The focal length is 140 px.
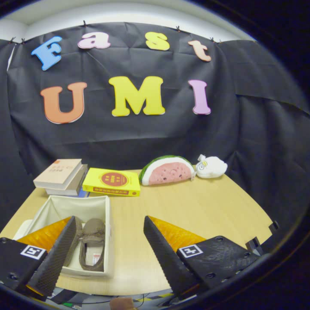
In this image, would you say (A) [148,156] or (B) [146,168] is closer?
(B) [146,168]

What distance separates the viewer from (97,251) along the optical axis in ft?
0.921

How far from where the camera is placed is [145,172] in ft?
2.310

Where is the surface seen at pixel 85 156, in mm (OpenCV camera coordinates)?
(-477, 15, 883)

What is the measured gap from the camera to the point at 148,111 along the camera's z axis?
2.967 feet

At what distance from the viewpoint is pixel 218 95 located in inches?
38.52

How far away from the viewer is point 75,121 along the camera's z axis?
0.797 m

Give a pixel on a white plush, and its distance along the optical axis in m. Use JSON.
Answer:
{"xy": [211, 166], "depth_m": 0.755}

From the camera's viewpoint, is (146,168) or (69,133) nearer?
(146,168)

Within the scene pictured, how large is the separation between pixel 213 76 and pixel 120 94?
819mm

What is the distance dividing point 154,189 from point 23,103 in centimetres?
115.1

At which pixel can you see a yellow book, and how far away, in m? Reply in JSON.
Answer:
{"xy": [112, 181], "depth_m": 0.625}

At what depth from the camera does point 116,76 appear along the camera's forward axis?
2.537 feet

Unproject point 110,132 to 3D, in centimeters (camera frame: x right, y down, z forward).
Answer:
(-28.9, -17.6, 88.4)

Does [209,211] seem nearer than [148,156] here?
Yes

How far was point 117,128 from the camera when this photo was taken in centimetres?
88.8

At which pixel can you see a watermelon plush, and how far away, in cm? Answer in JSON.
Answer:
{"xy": [168, 171], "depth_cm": 70.7}

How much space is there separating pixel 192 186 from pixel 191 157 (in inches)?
16.47

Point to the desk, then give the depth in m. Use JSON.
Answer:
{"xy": [191, 211], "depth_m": 0.536}

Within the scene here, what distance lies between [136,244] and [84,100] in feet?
3.119

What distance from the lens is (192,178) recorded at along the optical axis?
0.771 m
